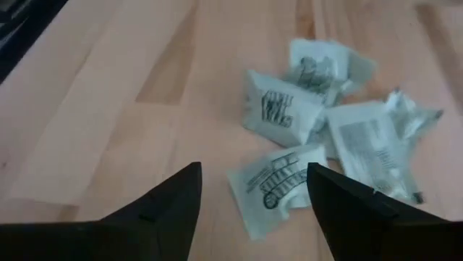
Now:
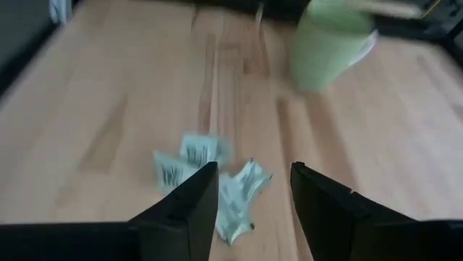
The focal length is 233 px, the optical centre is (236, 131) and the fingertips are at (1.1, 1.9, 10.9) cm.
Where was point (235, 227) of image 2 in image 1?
[385, 190]
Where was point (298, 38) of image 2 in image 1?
out of view
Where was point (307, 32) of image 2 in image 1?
out of view
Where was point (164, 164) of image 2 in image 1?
[263, 88]
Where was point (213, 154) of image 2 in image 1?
[343, 69]
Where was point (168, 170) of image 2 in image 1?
[270, 97]
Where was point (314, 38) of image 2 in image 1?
out of view
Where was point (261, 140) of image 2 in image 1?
[404, 62]
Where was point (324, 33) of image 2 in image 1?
out of view
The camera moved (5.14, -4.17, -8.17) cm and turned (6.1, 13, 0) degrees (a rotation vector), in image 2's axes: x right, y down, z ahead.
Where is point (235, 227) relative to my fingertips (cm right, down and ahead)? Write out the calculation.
In image 1: (385, 190)
Lens distortion: small
Corrected for the turn = (385, 190) rotated by (-6.1, -13, 0) degrees = (322, 209)
Shift in x = 322 - 235 = 87 px
Pixels from centre = 322 - 236 = 86 px
Depth = (focal length * move right - pixels from centre * move ahead) / shift = (233 * 5.14 - 86 * (-8.17)) / 87 = (1197.62 - (-702.62)) / 87 = 1900.24 / 87 = 21.8 cm
Right of the camera = (x - centre x) * depth / focal length = (235 - 236) * 21.8 / 233 = -0.1 cm
Down from the camera = (y - centre y) * depth / focal length = (227 - 131) * 21.8 / 233 = 9.0 cm
Offset = (right, down, depth) - fingertips = (-0.1, 9.0, 21.8) - (1.1, 1.9, 10.9) = (-1.2, 7.1, 10.9) cm
Would the fingertips close on that exact spot? no
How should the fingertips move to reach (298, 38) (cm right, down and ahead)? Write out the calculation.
In image 1: out of view, so can't triangulate
Depth ≈ 30.6 cm
Right of the camera = (x - centre x) * depth / focal length = (298 - 236) * 30.6 / 233 = 8.1 cm
Down from the camera = (y - centre y) * depth / focal length = (38 - 131) * 30.6 / 233 = -12.2 cm
Offset = (right, down, depth) - fingertips = (8.1, -12.2, 30.6) - (1.1, 1.9, 10.9) = (7.0, -14.1, 19.7) cm
Would the fingertips close on that exact spot? no
